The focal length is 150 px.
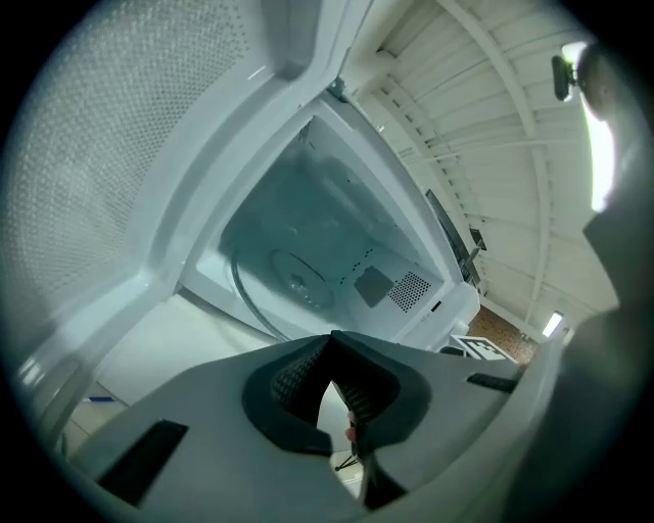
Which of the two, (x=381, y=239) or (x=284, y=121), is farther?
(x=381, y=239)

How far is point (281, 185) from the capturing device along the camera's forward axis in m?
0.332

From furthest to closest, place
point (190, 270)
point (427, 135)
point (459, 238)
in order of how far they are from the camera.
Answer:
point (427, 135)
point (459, 238)
point (190, 270)

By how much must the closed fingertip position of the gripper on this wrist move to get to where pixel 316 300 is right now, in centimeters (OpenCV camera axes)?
(-3.0, 2.3, 17.8)

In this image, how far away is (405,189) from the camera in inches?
5.62

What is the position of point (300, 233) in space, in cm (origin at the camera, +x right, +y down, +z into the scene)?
(-6.8, -7.0, 38.8)

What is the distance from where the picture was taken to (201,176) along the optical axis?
64 mm

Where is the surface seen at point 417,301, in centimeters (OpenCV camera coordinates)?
(15.3, 7.0, 23.7)

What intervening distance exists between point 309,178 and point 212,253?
0.276 meters

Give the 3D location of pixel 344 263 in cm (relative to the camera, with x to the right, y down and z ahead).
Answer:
(5.0, 0.7, 44.5)

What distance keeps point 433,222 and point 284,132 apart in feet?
0.611

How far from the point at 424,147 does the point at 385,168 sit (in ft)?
8.431

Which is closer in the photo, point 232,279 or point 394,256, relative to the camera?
point 232,279

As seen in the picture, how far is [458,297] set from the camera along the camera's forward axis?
0.725 feet

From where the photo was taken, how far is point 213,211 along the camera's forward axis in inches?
3.91

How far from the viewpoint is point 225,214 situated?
11.8 centimetres

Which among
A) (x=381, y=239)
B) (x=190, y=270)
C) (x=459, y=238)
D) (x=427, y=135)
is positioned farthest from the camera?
(x=427, y=135)

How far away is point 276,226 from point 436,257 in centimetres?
34.0

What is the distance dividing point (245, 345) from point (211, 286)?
0.078 metres

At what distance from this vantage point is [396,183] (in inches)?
5.45

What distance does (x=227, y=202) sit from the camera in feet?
0.358

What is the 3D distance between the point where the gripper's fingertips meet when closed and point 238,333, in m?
0.125

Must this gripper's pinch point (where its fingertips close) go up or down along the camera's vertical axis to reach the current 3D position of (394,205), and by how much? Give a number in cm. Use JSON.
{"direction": "up", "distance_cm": 11.3}

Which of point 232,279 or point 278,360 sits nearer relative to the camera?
point 278,360

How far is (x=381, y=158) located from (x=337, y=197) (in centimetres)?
22.8

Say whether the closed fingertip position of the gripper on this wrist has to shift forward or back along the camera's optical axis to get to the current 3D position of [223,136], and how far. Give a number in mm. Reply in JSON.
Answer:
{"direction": "back", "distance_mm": 53}

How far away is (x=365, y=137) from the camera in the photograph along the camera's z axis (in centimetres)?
11.6
